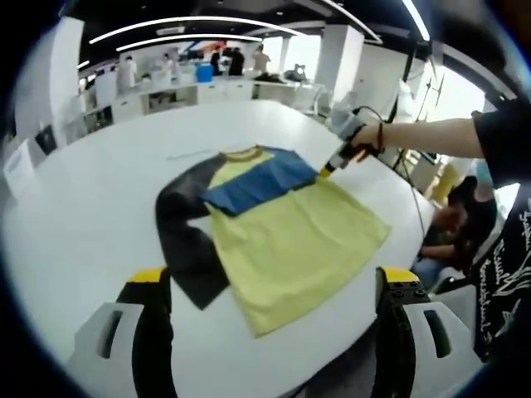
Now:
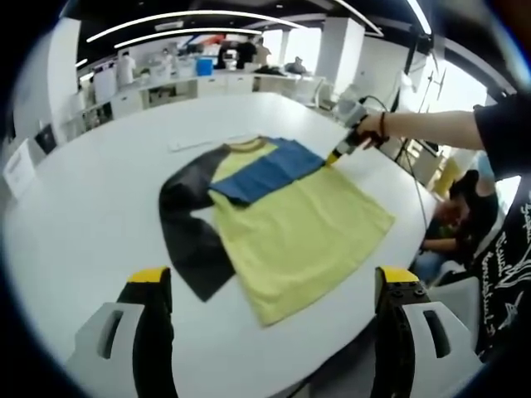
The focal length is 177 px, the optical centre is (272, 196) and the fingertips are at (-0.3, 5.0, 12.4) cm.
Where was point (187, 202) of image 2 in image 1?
[183, 211]
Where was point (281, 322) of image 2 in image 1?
[275, 332]
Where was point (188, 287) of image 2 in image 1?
[186, 295]
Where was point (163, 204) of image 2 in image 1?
[159, 212]
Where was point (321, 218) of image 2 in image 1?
[316, 229]
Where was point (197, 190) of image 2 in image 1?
[193, 199]
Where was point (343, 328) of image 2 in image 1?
[338, 338]
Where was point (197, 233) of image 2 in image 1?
[194, 242]
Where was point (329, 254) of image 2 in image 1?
[324, 265]
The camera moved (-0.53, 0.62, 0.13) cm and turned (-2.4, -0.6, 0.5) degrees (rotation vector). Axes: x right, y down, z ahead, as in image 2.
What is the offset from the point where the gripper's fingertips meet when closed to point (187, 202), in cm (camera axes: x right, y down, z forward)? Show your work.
In image 1: (183, 211)
Lens distortion: small
With the camera's turn undone = (183, 211) rotated by (2.4, 0.6, -0.5) degrees = (186, 204)
Disparity in y = 204 - 202 = 2 px, too small to triangulate
Estimated depth ≈ 29.7 cm
Right of the camera ≈ -15.4 cm
Down from the camera ≈ 1.1 cm
From the fingertips = (right, down, depth) - fingertips = (-15.4, 1.1, 29.7) - (-0.3, 5.0, 12.4) = (-15.1, -3.9, 17.3) cm
Between the fingers? no
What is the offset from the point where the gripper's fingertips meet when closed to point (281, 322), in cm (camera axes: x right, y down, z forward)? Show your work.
In image 1: (275, 332)
Lens distortion: too large to triangulate
Estimated depth ≈ 18.7 cm
Right of the camera ≈ 1.2 cm
Down from the camera ≈ 16.3 cm
From the fingertips = (right, down, depth) - fingertips = (1.2, 16.3, 18.7) - (-0.3, 5.0, 12.4) = (1.5, 11.3, 6.3) cm
Between the fingers? no
